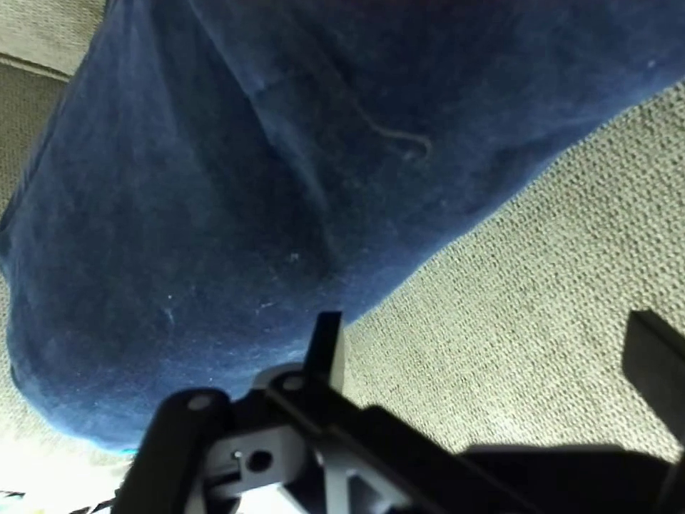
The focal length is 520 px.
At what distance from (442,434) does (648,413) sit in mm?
126

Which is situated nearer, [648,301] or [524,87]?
[524,87]

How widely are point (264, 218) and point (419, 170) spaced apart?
0.052 meters

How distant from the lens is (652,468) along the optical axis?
86 mm

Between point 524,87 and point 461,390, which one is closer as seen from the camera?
point 524,87

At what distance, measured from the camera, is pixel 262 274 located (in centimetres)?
17.1

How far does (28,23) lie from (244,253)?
369mm

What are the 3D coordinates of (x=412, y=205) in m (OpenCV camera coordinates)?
(0.020, -0.014, 0.146)

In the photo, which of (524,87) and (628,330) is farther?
(628,330)

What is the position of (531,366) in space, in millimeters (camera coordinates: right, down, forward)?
(94, 55, 255)

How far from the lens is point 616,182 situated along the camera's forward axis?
0.204m

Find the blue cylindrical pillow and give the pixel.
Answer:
[214,214]

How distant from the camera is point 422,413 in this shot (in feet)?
1.056

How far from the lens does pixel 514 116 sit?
0.126 metres

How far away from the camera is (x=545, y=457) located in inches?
3.57

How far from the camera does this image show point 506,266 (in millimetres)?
254

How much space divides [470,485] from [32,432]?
449mm

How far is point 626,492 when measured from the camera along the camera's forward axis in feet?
0.267
